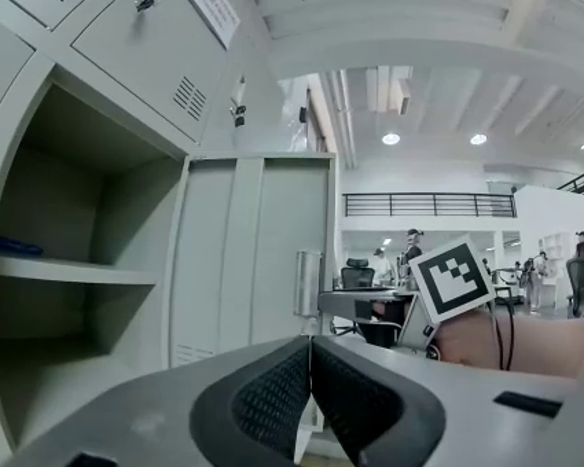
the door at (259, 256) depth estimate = 0.30 metres
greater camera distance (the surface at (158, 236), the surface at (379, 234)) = The surface at (379, 234)
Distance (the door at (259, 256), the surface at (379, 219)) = 6.48 metres
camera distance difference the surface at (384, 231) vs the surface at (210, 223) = 5.71 metres
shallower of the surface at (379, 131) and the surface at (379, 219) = The surface at (379, 131)
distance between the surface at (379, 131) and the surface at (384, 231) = 2.99 metres
